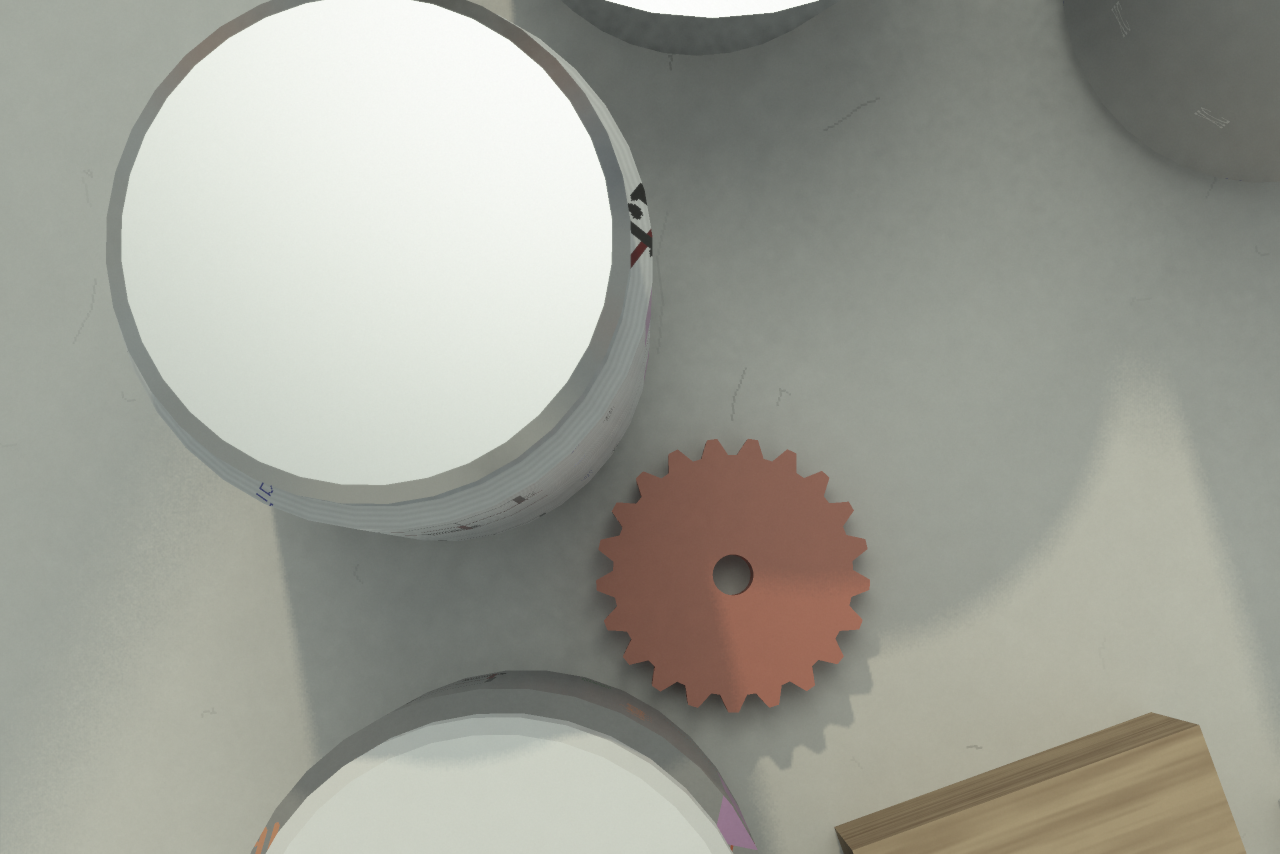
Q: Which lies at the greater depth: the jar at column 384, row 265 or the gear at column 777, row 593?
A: the gear
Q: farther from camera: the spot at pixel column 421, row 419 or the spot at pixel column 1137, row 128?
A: the spot at pixel column 1137, row 128
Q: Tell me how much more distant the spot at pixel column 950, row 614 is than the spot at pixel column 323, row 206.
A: approximately 14.0 cm
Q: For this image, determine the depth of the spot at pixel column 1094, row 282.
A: approximately 48.1 cm
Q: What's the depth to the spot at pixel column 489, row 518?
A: approximately 39.4 cm
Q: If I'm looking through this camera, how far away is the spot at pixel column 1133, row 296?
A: approximately 48.1 cm
